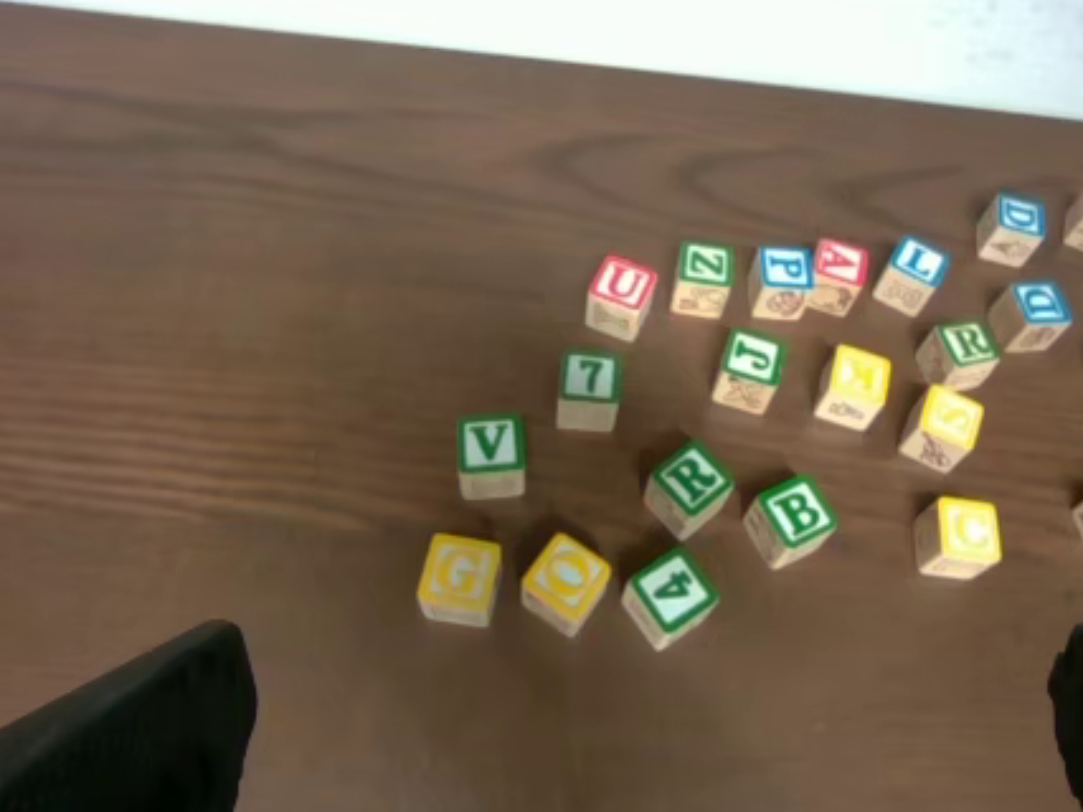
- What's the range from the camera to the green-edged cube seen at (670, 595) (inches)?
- Looking through the camera, the green-edged cube seen at (670, 595) is about 14.3 inches away.
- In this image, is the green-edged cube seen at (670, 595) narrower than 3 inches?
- Yes.
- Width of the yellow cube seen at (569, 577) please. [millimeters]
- The span of the yellow cube seen at (569, 577) from edge to edge is 31 millimeters.
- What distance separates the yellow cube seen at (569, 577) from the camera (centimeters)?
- Measured from the camera, the yellow cube seen at (569, 577) is 36.0 centimeters away.
